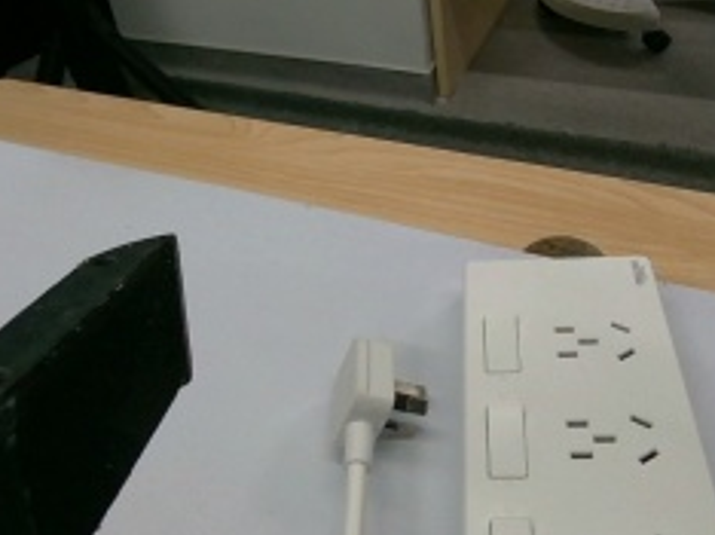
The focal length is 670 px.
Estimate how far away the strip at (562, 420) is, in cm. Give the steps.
True size ≈ 8.3 cm
Opposite edges: (466, 422), (696, 419)
Size in pixels = √((696 - 466)² + (422 - 419)²) = 230 px
Distance = focal length × true size / size in pixels = 670 × 8.3 / 230 = 24.2 cm
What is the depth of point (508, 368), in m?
0.264
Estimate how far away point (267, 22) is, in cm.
163.0
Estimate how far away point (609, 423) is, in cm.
24.3
